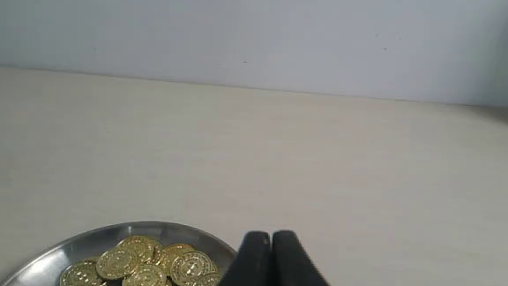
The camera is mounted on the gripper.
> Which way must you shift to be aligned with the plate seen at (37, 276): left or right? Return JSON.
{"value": "left"}
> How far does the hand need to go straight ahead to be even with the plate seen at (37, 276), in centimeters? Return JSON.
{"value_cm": 20.2}
